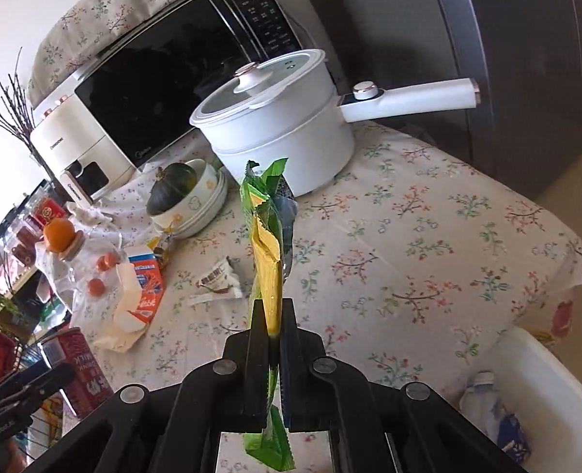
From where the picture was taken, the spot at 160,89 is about 50.8 cm away.
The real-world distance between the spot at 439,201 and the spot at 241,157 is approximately 27.3 cm.
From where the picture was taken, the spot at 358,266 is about 33.3 cm away.
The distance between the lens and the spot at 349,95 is 40.3 cm.
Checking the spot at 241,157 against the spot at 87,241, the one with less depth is the spot at 241,157.
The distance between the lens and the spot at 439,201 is 33.8 cm.
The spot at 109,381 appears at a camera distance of 36.9 cm.
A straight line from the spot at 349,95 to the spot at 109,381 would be 58.1 cm long.
